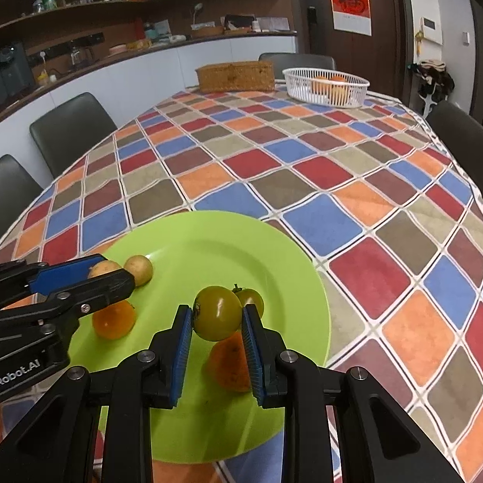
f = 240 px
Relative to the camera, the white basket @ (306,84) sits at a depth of 48 cm.
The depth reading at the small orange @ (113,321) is 17 cm.
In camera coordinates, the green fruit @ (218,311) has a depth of 11 cm.
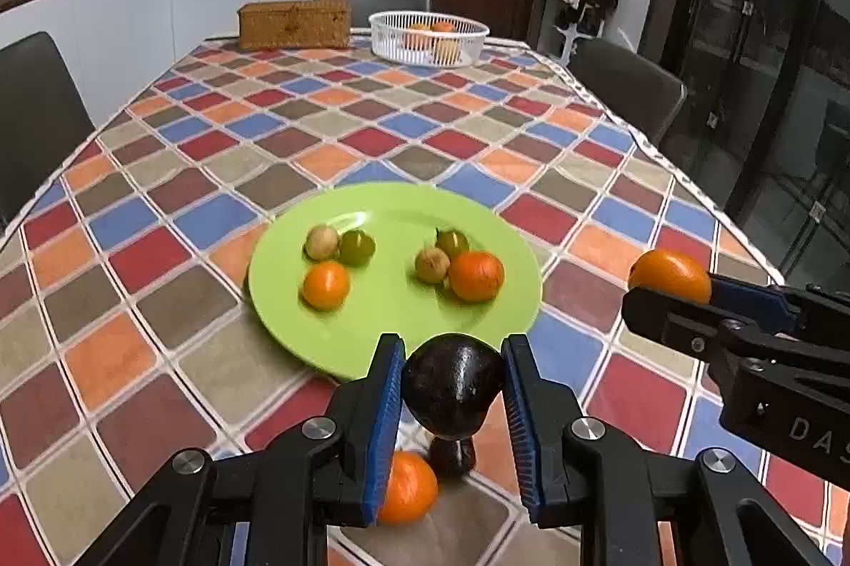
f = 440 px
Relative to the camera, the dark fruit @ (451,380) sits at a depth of 10 cm.
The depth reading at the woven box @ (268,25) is 82 cm.
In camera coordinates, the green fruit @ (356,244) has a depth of 33 cm.
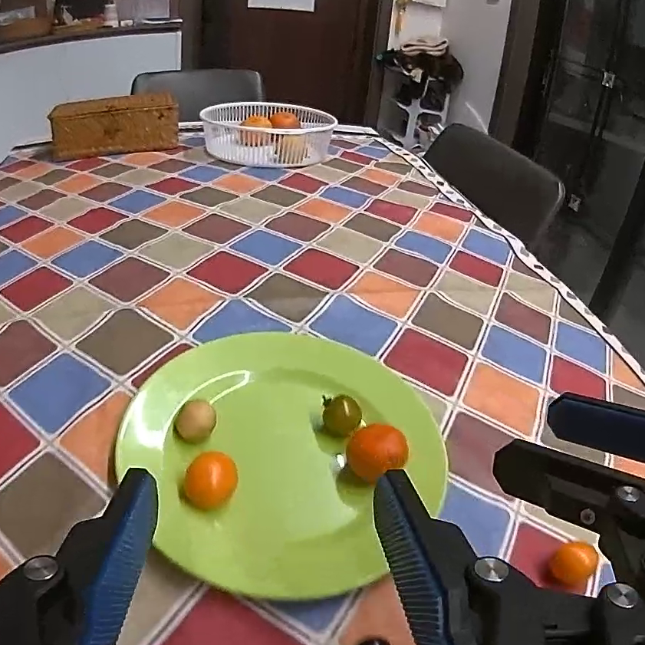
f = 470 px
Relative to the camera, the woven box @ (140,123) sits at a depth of 80 cm.
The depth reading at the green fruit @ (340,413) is 32 cm.
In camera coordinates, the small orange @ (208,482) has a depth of 27 cm.
